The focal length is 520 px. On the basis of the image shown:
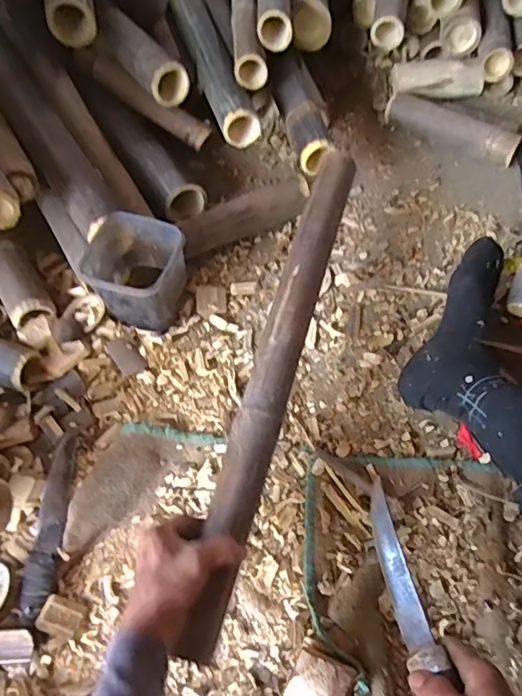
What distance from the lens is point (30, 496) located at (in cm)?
66.3

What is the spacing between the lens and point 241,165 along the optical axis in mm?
953

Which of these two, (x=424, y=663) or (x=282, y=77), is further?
(x=282, y=77)

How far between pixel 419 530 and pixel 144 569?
329 mm

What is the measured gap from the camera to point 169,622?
0.44 metres

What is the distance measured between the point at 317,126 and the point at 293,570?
2.082 ft

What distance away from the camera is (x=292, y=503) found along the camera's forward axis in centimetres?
63.4

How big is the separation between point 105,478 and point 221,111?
21.41 inches

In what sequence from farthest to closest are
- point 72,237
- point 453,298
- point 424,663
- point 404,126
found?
point 404,126 → point 72,237 → point 453,298 → point 424,663

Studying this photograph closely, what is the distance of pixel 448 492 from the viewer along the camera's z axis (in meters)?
0.62

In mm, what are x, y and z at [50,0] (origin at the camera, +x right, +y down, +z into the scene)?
(-294, -487, 845)

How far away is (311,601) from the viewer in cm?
56.5

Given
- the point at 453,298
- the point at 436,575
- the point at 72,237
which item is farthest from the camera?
the point at 72,237

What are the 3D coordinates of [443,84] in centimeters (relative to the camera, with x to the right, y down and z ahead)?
(31.8, -44.5, 93.6)

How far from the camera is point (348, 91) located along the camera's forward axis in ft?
3.25

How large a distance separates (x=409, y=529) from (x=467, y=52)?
79.1 centimetres

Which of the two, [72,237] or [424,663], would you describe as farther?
[72,237]

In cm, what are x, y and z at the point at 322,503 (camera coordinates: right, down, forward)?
(7.8, 19.5, 62.6)

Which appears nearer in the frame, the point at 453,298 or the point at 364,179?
the point at 453,298

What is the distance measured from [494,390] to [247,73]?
1.912ft

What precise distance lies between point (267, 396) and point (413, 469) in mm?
218

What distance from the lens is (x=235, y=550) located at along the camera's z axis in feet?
1.59

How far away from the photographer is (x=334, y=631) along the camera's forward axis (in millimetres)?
542
